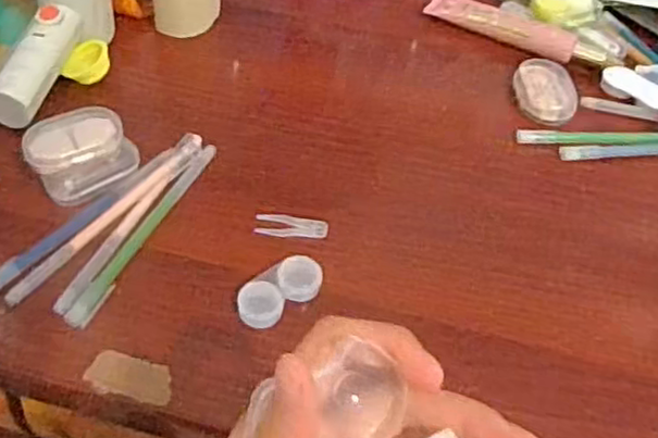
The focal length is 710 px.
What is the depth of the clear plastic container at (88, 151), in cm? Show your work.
Edge pixels: (31, 172), (122, 122)
Physical size across the view ≈ 6.6 cm
Size in the image = sqrt((122 - 31)^2 + (172 - 122)^2) = 104 px
Depth = focal length * physical size / size in the image = 710 * 6.6 / 104 = 45.1 cm
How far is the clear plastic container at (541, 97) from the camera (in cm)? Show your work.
Edge pixels: (545, 60), (545, 125)
Physical size across the view ≈ 5.0 cm
Size in the image = 125 - 60 = 65 px
Depth = focal length * physical size / size in the image = 710 * 5.0 / 65 = 54.6 cm
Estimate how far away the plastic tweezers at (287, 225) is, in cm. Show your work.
Edge pixels: (255, 223), (328, 231)
Physical size across the view ≈ 4.6 cm
Size in the image = sqrt((328 - 255)^2 + (231 - 223)^2) = 73 px
Depth = focal length * physical size / size in the image = 710 * 4.6 / 73 = 44.7 cm
